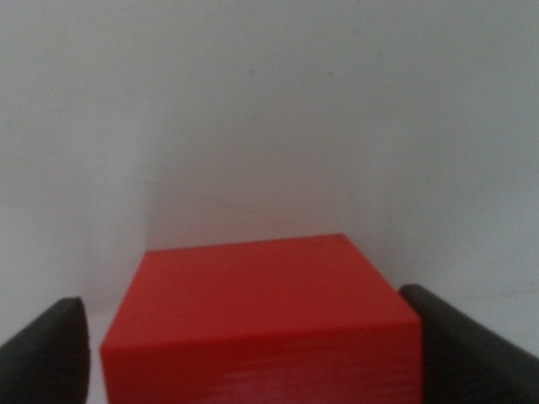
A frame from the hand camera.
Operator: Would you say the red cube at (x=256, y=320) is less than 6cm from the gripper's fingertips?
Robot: yes
